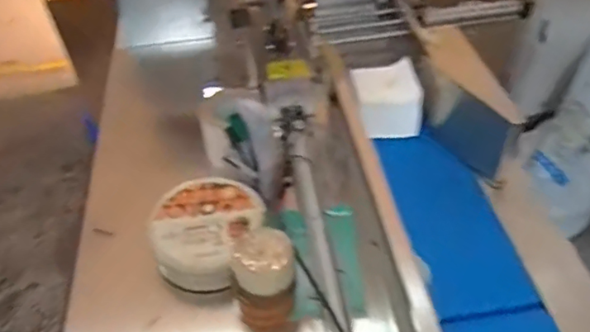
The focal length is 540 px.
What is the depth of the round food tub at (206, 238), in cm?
87.4
